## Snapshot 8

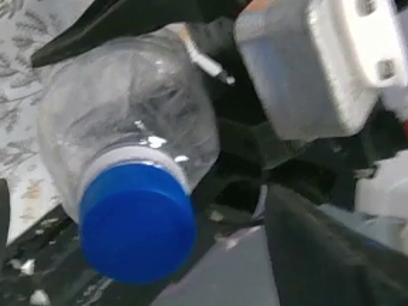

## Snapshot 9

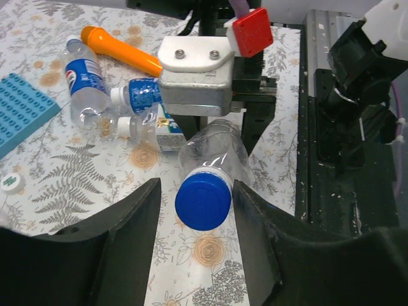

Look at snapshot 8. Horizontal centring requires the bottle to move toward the right.
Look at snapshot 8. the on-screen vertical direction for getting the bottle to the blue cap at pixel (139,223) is down
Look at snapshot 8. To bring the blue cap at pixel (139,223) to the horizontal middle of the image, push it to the right.
